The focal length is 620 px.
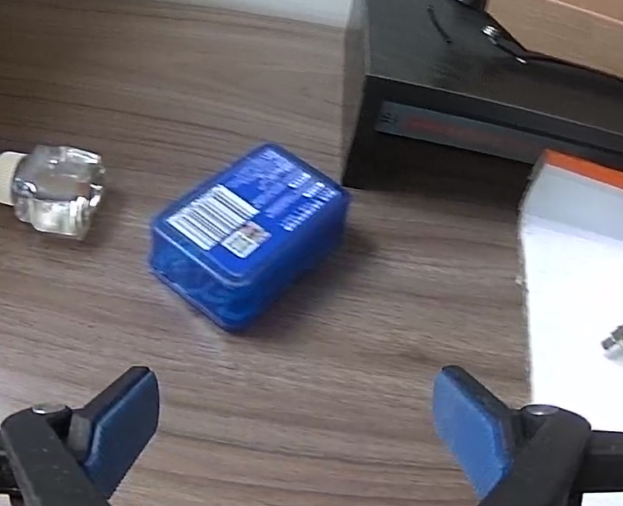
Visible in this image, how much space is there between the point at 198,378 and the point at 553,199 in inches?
9.16

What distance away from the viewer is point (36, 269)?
278mm

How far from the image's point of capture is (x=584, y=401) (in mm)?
278

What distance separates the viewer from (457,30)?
1.179 feet

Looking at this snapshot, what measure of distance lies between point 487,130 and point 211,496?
27.9 cm

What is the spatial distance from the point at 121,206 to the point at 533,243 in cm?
23.5

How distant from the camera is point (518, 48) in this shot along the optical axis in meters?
0.34

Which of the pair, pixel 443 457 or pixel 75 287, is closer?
pixel 443 457

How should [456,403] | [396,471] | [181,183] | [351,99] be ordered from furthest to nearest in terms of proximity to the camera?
[351,99]
[181,183]
[396,471]
[456,403]

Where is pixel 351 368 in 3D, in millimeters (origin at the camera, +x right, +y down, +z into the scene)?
(18, 52, 274)

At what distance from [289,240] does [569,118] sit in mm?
171

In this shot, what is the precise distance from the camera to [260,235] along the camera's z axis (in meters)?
0.28

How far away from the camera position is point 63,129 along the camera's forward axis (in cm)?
35.0

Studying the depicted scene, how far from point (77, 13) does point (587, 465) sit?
49.2 cm

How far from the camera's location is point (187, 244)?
0.26m

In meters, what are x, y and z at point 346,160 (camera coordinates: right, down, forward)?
(0.020, -0.052, 0.346)

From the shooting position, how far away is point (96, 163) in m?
0.30

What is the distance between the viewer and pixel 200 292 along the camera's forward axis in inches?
10.60

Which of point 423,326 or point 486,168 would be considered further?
point 486,168

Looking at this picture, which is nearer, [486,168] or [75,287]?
[75,287]

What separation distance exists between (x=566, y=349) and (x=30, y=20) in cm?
45.3

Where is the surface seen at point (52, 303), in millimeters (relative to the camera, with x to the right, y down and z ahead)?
(-120, 24, 268)

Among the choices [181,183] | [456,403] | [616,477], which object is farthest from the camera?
[181,183]
